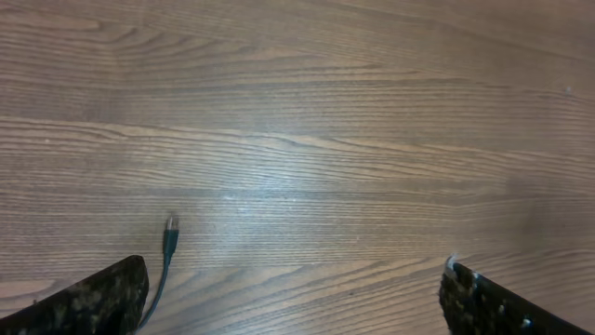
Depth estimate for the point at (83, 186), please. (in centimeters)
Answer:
31.1
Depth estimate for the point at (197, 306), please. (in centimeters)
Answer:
32.2
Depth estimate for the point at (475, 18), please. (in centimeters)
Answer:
53.5
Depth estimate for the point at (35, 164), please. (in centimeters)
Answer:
30.2
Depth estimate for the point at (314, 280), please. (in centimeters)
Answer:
36.4
